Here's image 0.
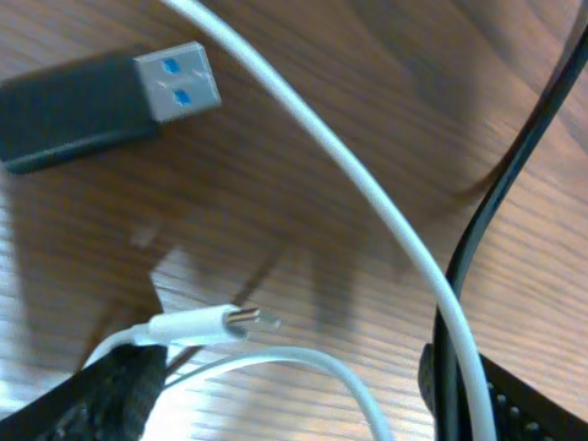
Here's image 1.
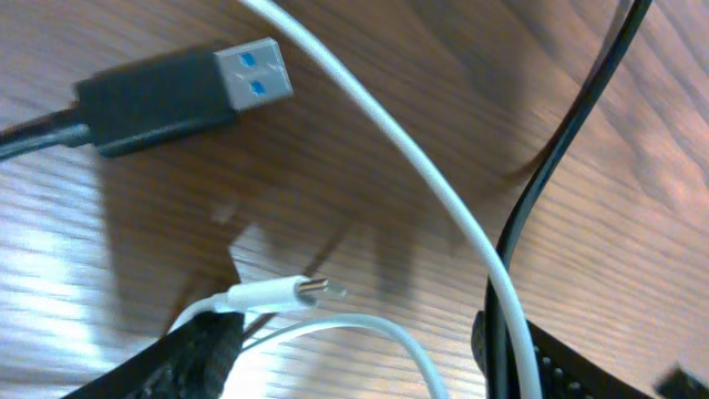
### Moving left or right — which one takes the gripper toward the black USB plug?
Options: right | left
left

